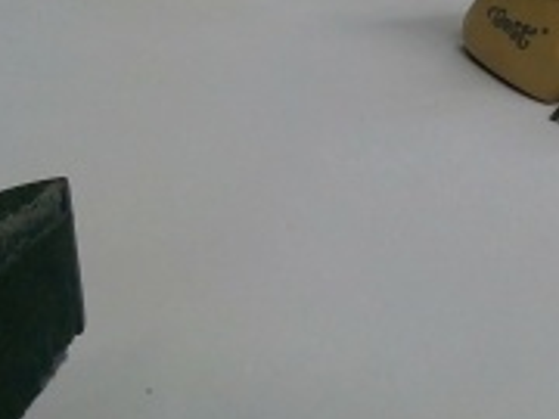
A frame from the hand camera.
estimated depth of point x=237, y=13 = 15 inches
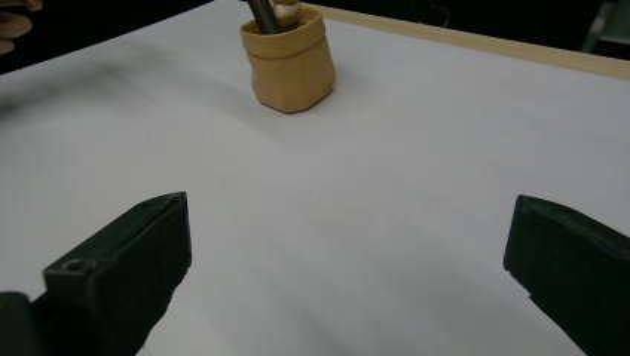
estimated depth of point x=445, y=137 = 10 inches
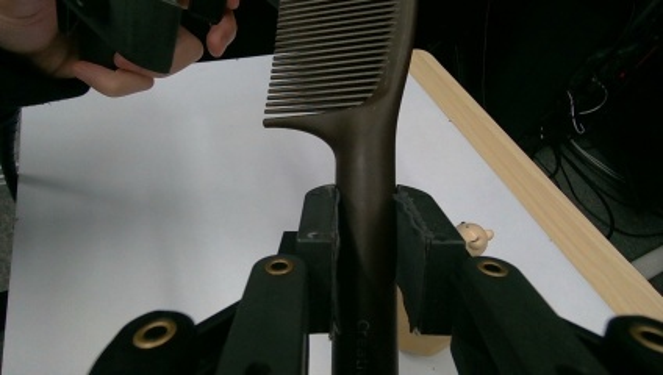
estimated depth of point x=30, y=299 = 11 inches
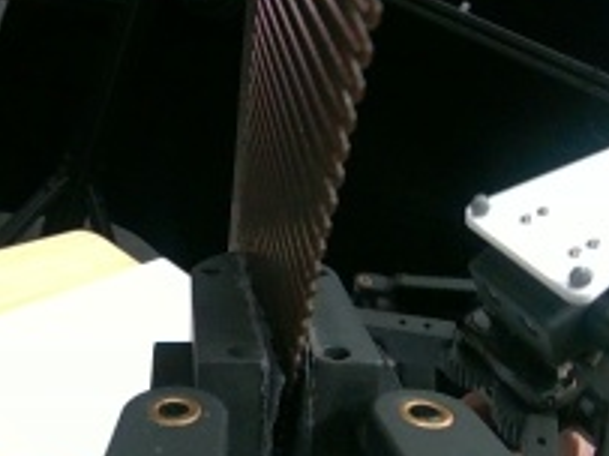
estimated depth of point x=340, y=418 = 3 inches
